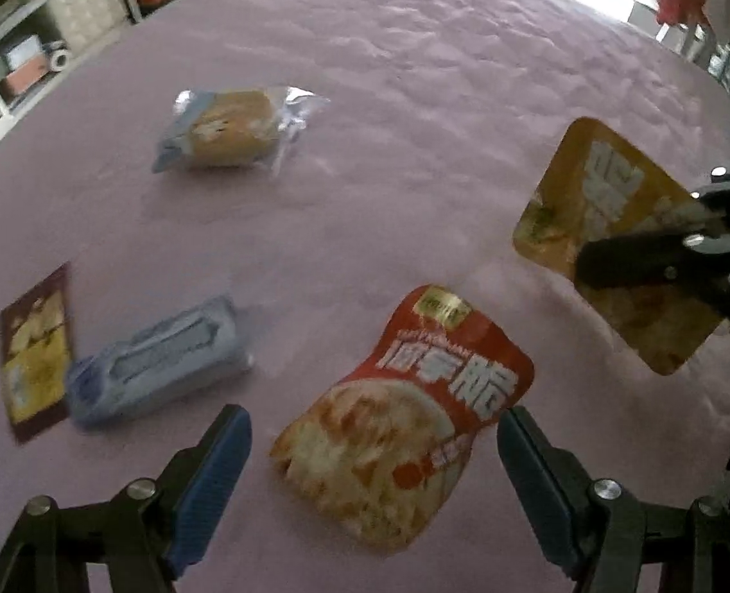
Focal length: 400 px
> Which is closest to the camera between the surface at (357,167) and the surface at (437,67)?
The surface at (357,167).
> In this picture, how far from the camera is the surface at (634,548)?
48 millimetres.
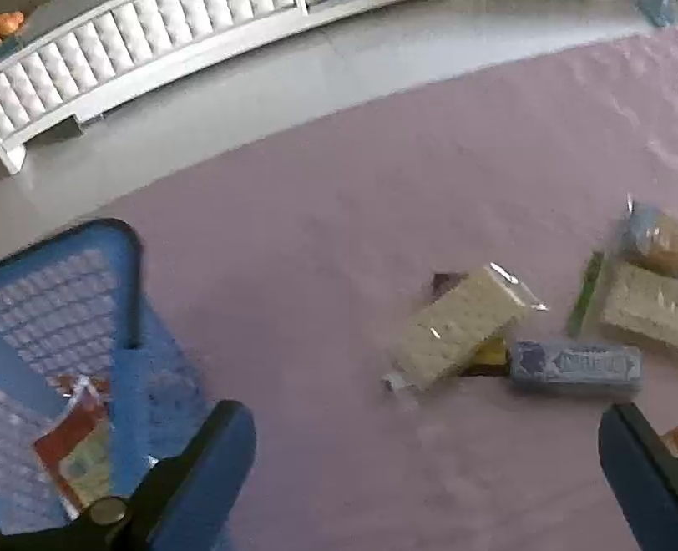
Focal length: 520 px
> Which is closest to the camera between the surface at (213,489) and the surface at (440,151)?
The surface at (213,489).
> In this picture, how far from the camera is the surface at (487,217)?
361 millimetres.
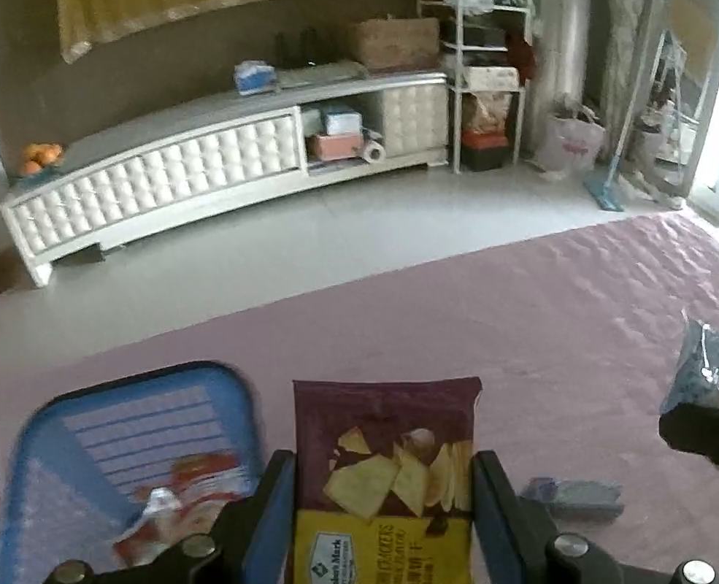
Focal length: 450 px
> Which is closest to the camera between the surface at (139,243) and the surface at (176,394)?
The surface at (176,394).
> In this picture, how far from the camera is the surface at (142,282)?
1358 millimetres.
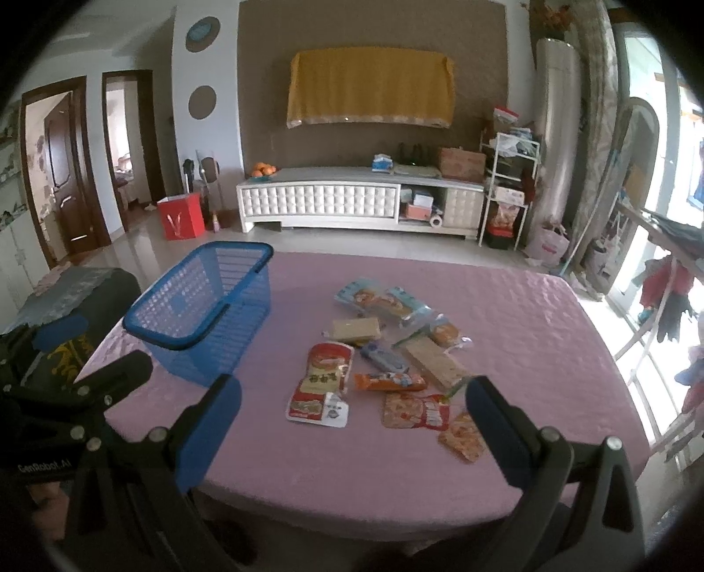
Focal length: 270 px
> Which is closest to the camera between the surface at (472,153) and the surface at (197,413)?
The surface at (197,413).
> In this picture, how far from the camera is the surface at (187,282)?
441 millimetres.
